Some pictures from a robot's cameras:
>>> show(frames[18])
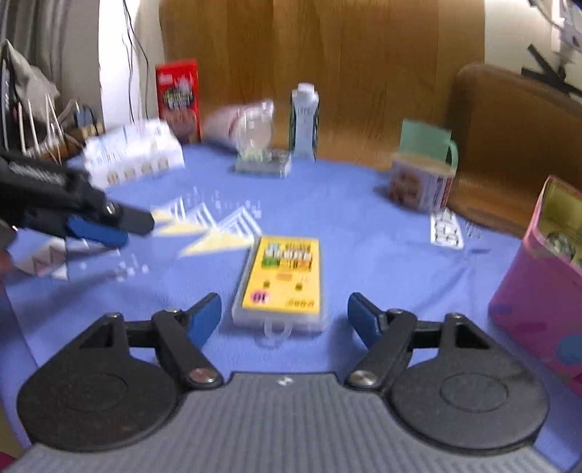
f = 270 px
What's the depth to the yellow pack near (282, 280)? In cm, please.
15.6

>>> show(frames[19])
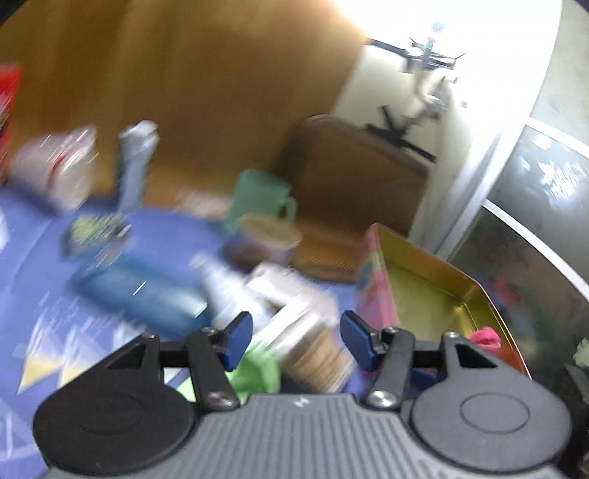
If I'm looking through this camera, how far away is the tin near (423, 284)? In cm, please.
52.4

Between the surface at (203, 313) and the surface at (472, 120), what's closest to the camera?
surface at (203, 313)

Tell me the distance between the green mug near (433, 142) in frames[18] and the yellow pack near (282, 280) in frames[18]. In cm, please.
30.5

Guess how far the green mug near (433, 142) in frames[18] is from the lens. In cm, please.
31.9

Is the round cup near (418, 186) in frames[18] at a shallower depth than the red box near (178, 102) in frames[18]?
yes

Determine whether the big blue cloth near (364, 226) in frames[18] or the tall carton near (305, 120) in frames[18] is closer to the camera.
big blue cloth

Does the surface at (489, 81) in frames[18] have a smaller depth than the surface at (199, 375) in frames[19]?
no

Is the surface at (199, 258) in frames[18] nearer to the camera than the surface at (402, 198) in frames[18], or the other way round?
surface at (199, 258) in frames[18]

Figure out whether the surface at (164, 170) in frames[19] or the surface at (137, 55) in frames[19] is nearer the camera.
surface at (137, 55) in frames[19]

